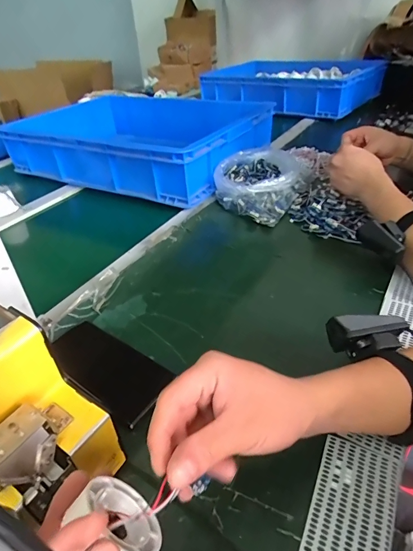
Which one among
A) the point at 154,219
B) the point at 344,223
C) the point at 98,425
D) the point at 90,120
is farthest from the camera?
the point at 90,120

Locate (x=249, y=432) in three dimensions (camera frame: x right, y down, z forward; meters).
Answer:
(0.028, 0.102, 0.233)

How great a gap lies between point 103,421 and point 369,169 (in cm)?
54.3

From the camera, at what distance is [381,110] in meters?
1.20

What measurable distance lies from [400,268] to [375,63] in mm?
1174

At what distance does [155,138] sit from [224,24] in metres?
1.16

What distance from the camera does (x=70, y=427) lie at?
27.1cm

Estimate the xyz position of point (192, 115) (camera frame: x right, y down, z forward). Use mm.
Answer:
(-43, -475, 1065)

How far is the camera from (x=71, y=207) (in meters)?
0.92

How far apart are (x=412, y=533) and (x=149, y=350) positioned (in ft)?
1.23

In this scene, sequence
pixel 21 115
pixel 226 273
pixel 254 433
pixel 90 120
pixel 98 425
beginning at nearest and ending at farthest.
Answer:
pixel 254 433 → pixel 98 425 → pixel 226 273 → pixel 90 120 → pixel 21 115

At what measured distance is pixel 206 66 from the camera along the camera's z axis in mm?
2051

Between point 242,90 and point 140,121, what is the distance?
1.374 feet

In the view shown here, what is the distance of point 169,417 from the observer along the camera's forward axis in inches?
8.87

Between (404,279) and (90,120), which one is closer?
(404,279)

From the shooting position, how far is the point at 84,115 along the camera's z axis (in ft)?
3.83

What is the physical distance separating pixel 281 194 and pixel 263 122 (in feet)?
1.04

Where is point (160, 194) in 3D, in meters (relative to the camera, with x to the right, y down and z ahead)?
(-0.094, -0.166, 0.735)

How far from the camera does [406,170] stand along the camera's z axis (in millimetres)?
766

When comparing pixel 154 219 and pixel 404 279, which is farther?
pixel 154 219

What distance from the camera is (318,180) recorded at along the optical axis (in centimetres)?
83.0

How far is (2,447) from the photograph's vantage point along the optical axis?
0.779 ft

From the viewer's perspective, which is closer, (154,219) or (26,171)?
(154,219)
